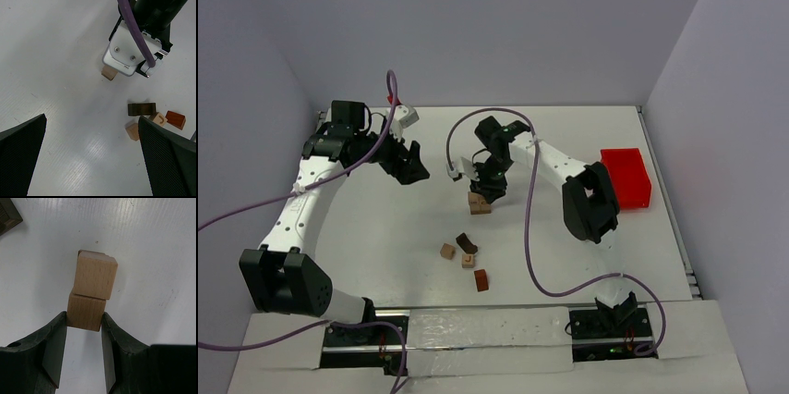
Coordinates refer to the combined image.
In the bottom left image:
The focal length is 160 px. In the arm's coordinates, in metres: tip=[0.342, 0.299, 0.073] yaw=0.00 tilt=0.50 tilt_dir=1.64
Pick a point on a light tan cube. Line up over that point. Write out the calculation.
Light tan cube: at (84, 313)
Going straight down, the gripper lands at: (84, 315)
Error right in the picture ≈ 0.002 m
Error up in the picture ≈ 0.008 m
Picture right, in the arm's axes = (cos(yaw), sin(yaw)) = (cos(0.00), sin(0.00)) = (1.000, 0.000)
Picture up, in the arm's axes = (-sin(yaw), cos(yaw)) = (0.000, 1.000)
Move = error right * picture right + error up * picture up = 0.002 * (1.000, 0.000) + 0.008 * (0.000, 1.000) = (0.002, 0.008) m
Target = tip + move = (0.342, 0.299) + (0.002, 0.008) = (0.344, 0.307) m
Length of the move = sqrt(0.002^2 + 0.008^2) = 0.008 m
Already lined up (within 0.02 m)? 0.008 < 0.02, so yes
